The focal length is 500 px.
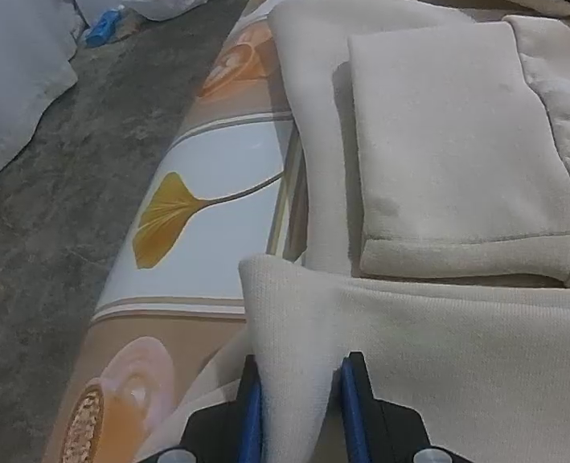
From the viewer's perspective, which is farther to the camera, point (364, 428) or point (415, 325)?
point (415, 325)

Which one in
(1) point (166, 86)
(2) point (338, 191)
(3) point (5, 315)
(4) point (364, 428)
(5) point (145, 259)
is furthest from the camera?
(1) point (166, 86)

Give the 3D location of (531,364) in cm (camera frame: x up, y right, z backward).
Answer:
(-3.2, 5.9, -10.5)

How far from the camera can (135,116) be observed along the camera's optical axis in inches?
45.75

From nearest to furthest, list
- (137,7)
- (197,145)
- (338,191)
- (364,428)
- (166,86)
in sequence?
(364,428) → (338,191) → (197,145) → (166,86) → (137,7)

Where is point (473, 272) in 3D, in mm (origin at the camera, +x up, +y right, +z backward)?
(-11, 51, -126)

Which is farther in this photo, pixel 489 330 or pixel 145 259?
pixel 145 259

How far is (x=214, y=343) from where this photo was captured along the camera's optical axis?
154mm

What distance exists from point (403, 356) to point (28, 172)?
127.2 cm

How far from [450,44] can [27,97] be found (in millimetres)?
1388

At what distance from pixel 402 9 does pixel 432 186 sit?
0.111 metres

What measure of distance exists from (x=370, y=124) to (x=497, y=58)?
0.060m

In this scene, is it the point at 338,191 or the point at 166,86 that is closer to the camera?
the point at 338,191

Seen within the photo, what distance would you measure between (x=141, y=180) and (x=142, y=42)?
65.6cm

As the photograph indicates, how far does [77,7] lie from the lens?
63.68 inches

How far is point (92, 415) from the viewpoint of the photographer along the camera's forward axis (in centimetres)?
15.1

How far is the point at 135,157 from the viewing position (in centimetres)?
106.0

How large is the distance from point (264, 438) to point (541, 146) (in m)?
0.116

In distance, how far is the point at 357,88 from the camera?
16.8 centimetres

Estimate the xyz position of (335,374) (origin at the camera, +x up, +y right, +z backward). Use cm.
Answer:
(-3.3, 1.2, -11.1)

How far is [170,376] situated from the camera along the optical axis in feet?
0.496

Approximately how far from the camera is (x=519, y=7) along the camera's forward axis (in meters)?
0.195

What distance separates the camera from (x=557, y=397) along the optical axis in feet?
0.331
